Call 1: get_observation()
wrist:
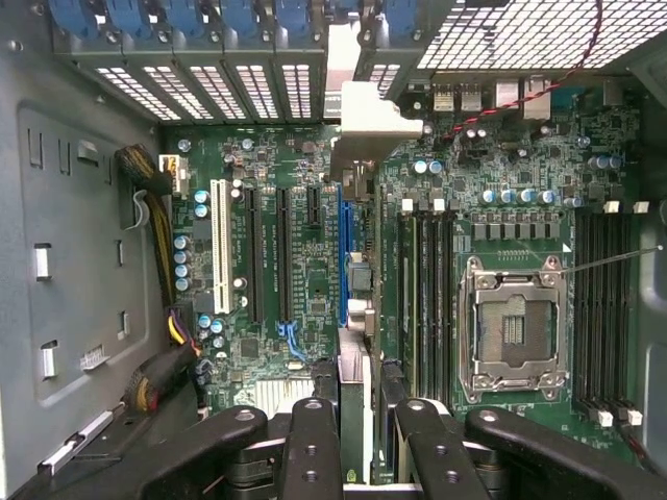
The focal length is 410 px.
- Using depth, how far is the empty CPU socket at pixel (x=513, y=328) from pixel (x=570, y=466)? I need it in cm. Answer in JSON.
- {"result_cm": 21.4}
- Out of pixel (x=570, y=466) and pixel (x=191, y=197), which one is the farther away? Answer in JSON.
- {"result": "pixel (x=191, y=197)"}
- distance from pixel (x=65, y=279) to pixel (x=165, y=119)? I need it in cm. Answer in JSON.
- {"result_cm": 12.7}
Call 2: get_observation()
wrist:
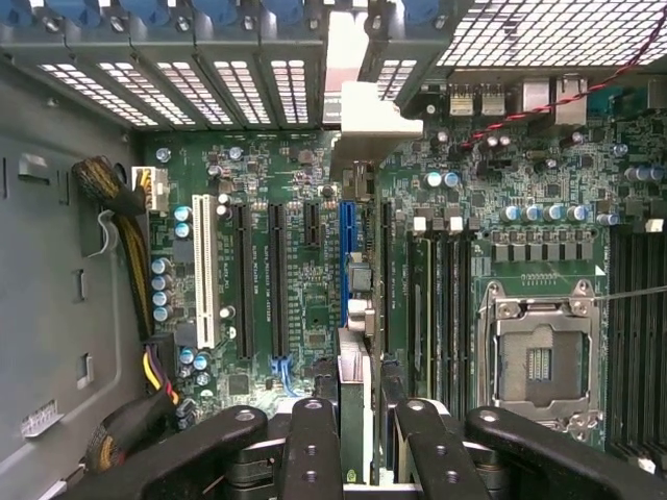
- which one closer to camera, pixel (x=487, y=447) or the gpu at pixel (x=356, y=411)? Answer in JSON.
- {"result": "pixel (x=487, y=447)"}
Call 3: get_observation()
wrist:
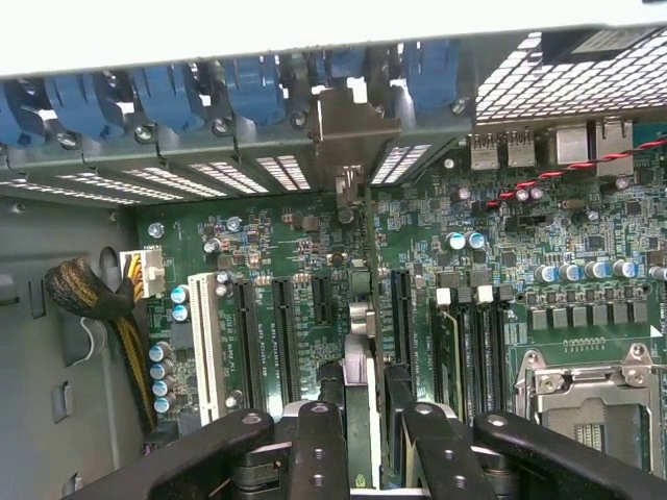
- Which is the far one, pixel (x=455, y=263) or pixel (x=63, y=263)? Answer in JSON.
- {"result": "pixel (x=455, y=263)"}
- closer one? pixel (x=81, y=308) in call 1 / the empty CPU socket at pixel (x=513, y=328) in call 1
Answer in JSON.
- {"result": "pixel (x=81, y=308) in call 1"}
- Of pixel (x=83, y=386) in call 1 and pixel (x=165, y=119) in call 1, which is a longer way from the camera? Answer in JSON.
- {"result": "pixel (x=165, y=119) in call 1"}
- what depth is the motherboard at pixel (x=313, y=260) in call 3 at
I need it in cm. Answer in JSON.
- {"result_cm": 21.5}
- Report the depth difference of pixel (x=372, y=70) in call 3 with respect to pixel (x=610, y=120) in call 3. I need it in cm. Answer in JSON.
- {"result_cm": -7.9}
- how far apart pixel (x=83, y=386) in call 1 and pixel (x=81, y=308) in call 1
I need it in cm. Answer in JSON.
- {"result_cm": 3.5}
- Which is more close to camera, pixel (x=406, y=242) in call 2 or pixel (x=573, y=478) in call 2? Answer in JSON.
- {"result": "pixel (x=573, y=478) in call 2"}
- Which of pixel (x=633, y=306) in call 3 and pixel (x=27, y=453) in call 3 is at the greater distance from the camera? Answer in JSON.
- {"result": "pixel (x=633, y=306) in call 3"}
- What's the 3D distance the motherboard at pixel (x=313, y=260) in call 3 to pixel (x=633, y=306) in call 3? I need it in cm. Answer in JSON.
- {"result_cm": 16.6}
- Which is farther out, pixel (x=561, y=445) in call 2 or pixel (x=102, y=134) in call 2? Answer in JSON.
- {"result": "pixel (x=102, y=134) in call 2"}
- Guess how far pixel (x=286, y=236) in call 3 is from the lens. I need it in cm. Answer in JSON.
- {"result_cm": 21.5}
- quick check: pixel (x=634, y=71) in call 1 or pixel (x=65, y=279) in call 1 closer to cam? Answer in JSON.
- {"result": "pixel (x=65, y=279) in call 1"}
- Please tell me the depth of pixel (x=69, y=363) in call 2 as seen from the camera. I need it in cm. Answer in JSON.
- {"result_cm": 17.2}
